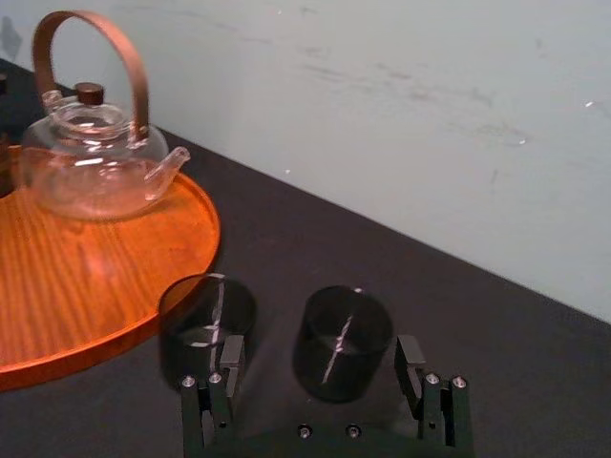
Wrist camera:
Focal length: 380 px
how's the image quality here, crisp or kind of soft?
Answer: it's a bit soft and grainy, not really crisp.
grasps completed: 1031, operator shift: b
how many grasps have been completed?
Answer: 1031 grasps
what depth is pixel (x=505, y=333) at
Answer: 37.5 centimetres.
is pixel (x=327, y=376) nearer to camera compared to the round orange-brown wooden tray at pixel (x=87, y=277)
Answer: Yes.
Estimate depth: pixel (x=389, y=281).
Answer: Estimated at 40.5 centimetres.
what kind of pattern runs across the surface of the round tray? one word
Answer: woodgrain
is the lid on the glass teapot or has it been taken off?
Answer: the lid is on the teapot.
